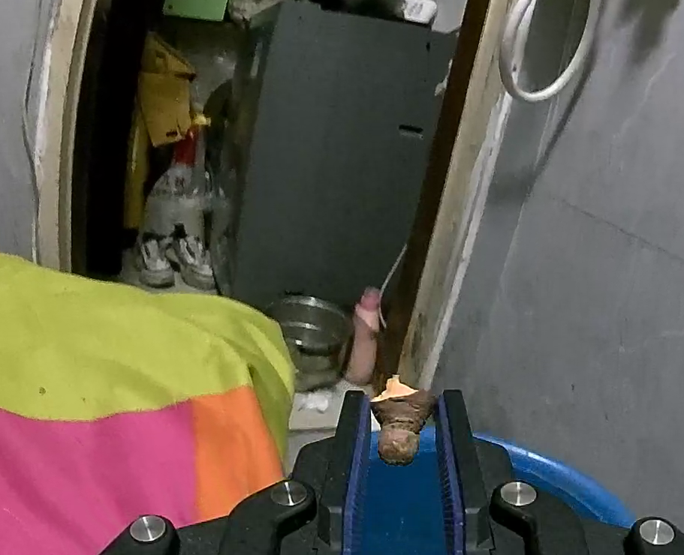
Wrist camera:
Looking at this photo, what's the depth of the surface at (104, 516)? Reply in plain English. -> By my estimate, the surface at (104, 516) is 12.6 centimetres from the camera.
Let me know the depth of the surface at (345, 150). Reply in plain English. -> In camera coordinates, the surface at (345, 150) has a depth of 109.3 centimetres.
depth from camera for the surface at (257, 246)
Reply in plain English. -> The depth of the surface at (257, 246) is 112.0 centimetres.
i need the depth for the surface at (305, 283)
Reply in plain English. -> Looking through the camera, the surface at (305, 283) is about 119.8 centimetres away.
What is the depth value of the surface at (403, 291)? Reply in plain English. -> Along the camera's viewing axis, the surface at (403, 291) is 98.3 centimetres out.
Estimate depth: the surface at (103, 369). Reply in plain English. -> The distance from the camera to the surface at (103, 369) comes out to 19.2 centimetres.
